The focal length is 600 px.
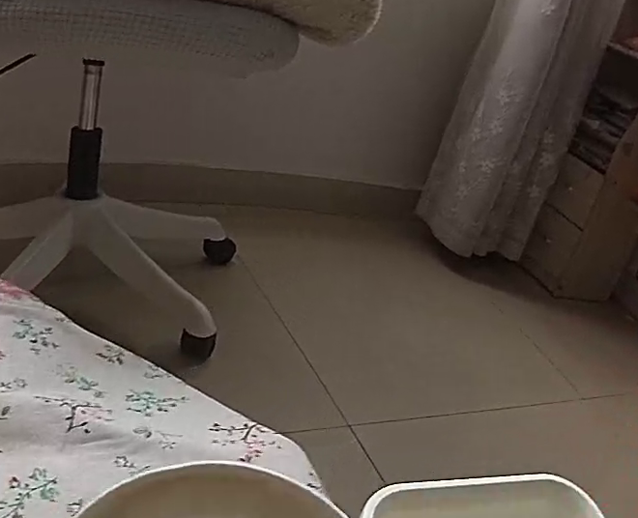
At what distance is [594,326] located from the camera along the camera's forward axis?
1.494 metres

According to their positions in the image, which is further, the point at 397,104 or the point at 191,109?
the point at 397,104

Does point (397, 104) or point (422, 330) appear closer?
point (422, 330)

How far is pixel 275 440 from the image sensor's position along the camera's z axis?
395 mm

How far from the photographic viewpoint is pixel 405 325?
45.42 inches

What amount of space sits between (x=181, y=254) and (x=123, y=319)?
0.276 meters

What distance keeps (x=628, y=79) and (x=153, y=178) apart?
1.275m

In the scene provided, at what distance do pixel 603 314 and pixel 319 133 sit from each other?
93.7cm

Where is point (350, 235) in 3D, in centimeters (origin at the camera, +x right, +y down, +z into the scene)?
(7.7, -5.9, 146.5)

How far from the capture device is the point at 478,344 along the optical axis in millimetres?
1184

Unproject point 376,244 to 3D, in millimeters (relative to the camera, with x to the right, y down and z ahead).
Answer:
(141, -40, 1468)

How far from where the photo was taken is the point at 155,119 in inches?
50.50

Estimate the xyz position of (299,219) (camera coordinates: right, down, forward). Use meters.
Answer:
(-0.047, -0.096, 1.464)

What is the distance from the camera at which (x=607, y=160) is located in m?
1.430

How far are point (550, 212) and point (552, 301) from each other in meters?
0.242

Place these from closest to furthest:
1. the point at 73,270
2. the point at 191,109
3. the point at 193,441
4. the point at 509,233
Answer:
the point at 193,441 → the point at 73,270 → the point at 191,109 → the point at 509,233

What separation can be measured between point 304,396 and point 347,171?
0.831 m

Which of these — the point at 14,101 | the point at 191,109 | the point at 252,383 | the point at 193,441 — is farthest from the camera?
the point at 191,109

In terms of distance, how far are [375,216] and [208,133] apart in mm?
524

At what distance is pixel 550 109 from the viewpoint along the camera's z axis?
1365 mm

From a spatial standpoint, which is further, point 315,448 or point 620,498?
point 620,498

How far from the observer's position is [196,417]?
16.33 inches

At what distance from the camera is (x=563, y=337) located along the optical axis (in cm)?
136.0
